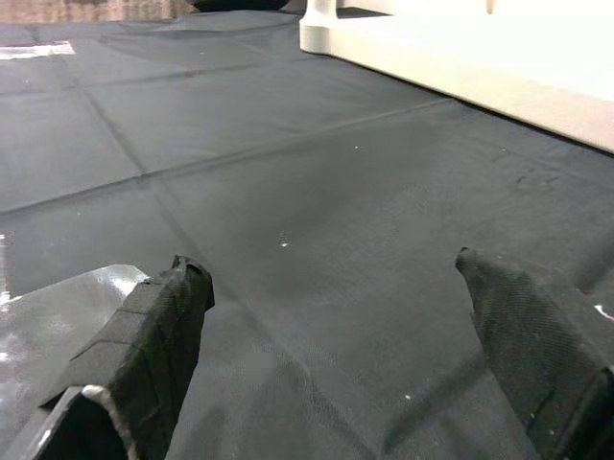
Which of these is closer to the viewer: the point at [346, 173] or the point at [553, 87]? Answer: The point at [346, 173]
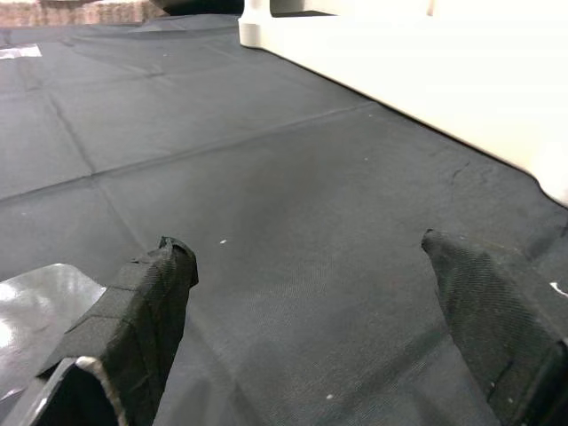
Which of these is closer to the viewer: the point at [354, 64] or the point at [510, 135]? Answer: The point at [510, 135]
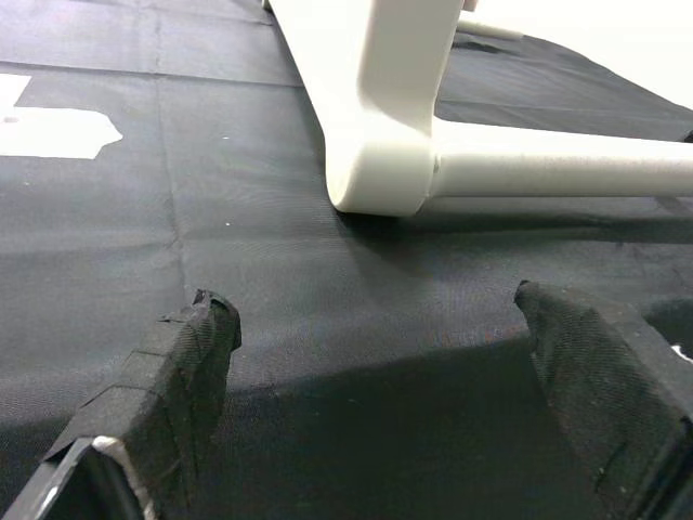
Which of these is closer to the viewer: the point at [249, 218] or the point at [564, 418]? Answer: The point at [564, 418]
